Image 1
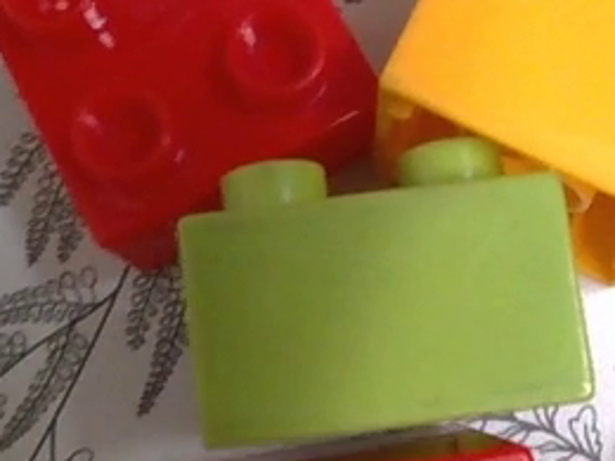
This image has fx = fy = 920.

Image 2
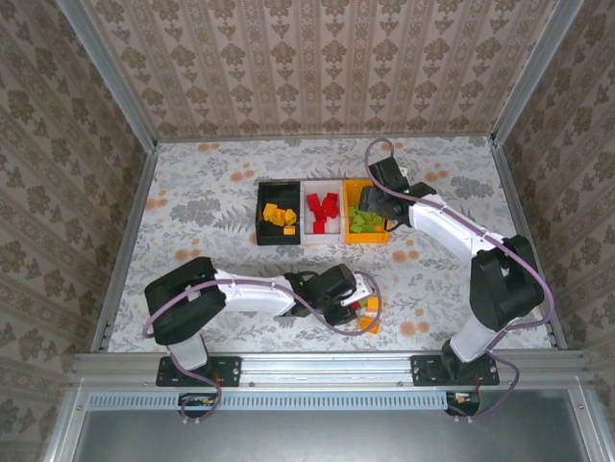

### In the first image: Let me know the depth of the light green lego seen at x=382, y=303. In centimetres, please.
about 7.4 centimeters

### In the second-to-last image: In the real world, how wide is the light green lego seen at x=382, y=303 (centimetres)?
about 1.9 centimeters

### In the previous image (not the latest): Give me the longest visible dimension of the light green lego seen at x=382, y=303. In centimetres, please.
about 3.2 centimeters

